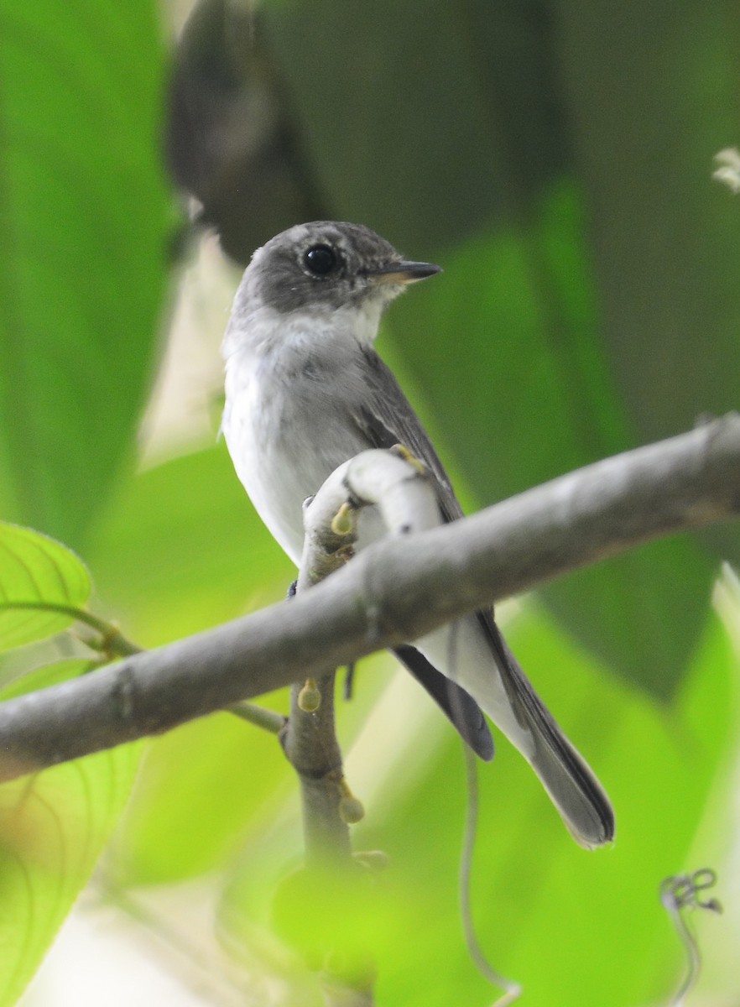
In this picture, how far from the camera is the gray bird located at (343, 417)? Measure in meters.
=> 0.316 m
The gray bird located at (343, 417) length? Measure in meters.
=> 0.120 m
